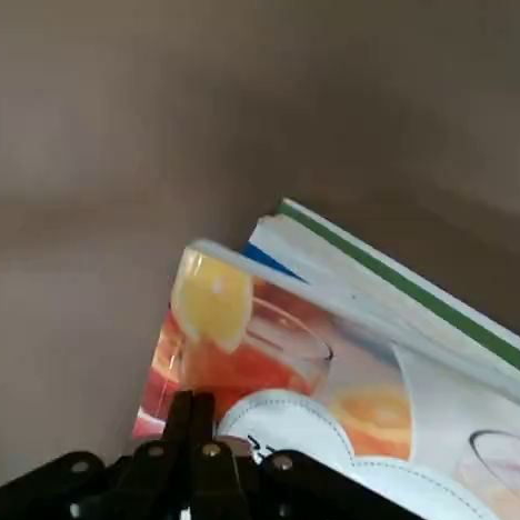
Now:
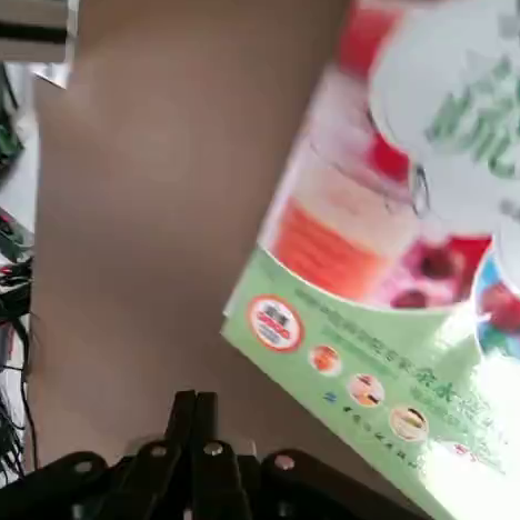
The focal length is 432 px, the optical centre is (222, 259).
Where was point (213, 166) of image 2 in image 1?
[61, 401]
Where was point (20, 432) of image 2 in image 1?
out of view
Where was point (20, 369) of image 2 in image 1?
out of view
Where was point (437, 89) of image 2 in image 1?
hidden
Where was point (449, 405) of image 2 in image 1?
out of view
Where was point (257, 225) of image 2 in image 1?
hidden
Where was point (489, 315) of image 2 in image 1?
out of view
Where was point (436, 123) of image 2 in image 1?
hidden
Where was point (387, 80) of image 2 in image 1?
hidden
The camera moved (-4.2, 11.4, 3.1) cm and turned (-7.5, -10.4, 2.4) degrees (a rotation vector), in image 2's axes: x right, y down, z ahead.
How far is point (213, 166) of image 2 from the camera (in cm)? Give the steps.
Same point in image 1: (61, 401)
Lens distortion: small
With the camera's turn undone = (61, 401) rotated by (7.5, 10.4, -2.4) degrees = (154, 340)
Disparity in y = 340 − 166 = 174 px
Pixels from centre = 340 − 259 = 81 px
Depth = (focal length × move down − pixels from centre × move ahead) / disparity = (432 × 11.4 − 81 × 3.1) / 174 = (4924.8 − 251.1) / 174 = 4673.7 / 174 = 26.9 cm
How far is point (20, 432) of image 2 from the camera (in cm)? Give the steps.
Same point in image 1: out of view, so can't triangulate
Depth ≈ 58.8 cm
